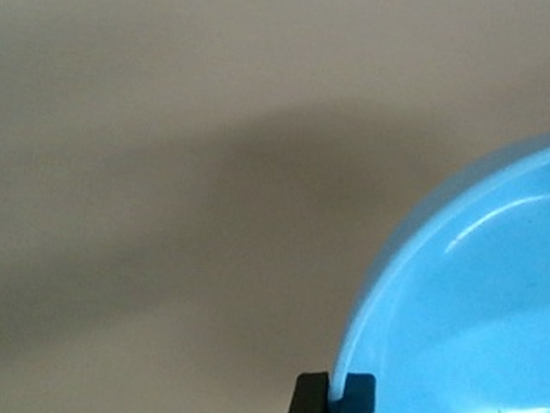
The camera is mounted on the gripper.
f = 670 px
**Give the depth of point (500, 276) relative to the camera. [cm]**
17.1 cm from the camera.

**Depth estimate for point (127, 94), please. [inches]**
It's 10.5 in away.

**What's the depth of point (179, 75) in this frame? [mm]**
266 mm from the camera.

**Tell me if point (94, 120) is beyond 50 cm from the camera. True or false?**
False

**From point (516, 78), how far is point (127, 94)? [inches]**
That's roughly 6.4 in.

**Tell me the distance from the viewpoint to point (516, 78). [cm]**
28.2 cm.

